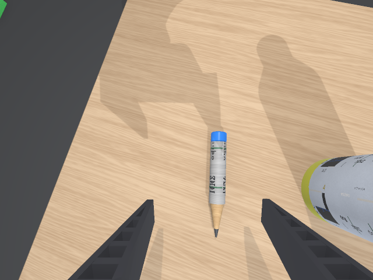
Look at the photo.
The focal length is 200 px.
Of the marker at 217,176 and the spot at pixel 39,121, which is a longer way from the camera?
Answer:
It's the spot at pixel 39,121.
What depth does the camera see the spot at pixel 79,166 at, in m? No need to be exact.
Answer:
0.22 m.
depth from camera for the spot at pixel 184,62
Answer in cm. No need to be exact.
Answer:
Roughly 23 cm from the viewpoint.
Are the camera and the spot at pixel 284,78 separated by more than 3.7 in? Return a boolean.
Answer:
True
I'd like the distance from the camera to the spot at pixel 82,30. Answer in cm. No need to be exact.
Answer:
The camera is 115 cm from the spot at pixel 82,30.
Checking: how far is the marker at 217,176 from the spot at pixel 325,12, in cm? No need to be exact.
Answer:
approx 21 cm
